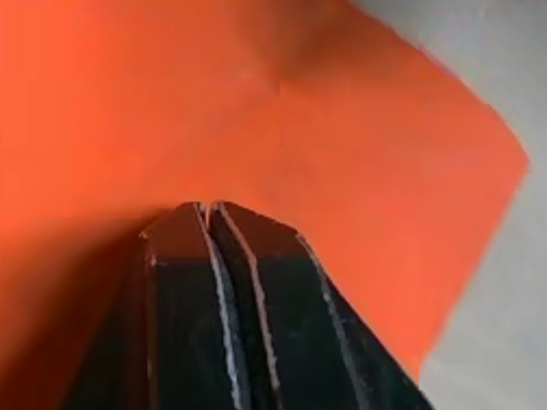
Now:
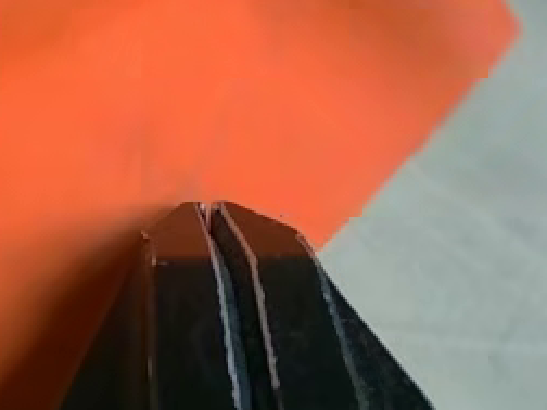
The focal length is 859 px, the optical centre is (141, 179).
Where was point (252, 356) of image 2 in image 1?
on the gripper
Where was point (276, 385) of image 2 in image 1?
on the gripper
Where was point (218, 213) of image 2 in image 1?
on the gripper
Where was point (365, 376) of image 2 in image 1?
on the gripper
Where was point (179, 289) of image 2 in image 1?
on the gripper
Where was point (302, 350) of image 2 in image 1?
on the gripper
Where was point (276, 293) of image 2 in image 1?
on the gripper
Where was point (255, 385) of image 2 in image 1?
on the gripper
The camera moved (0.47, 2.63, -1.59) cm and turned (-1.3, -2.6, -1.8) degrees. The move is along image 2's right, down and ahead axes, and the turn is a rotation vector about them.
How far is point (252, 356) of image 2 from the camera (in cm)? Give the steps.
Match in image 1: it moves with the camera, so can't triangulate
Depth by eye ≈ 6.8 cm
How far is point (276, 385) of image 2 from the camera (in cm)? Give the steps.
Match in image 1: it moves with the camera, so can't triangulate
Depth by eye ≈ 6.4 cm
